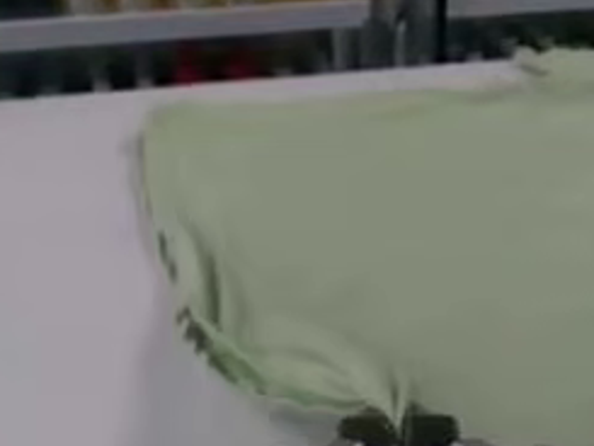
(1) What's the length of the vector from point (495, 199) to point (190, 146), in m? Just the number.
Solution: 0.192
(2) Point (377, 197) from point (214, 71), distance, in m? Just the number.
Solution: 0.869
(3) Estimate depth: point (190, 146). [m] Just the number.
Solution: 0.507
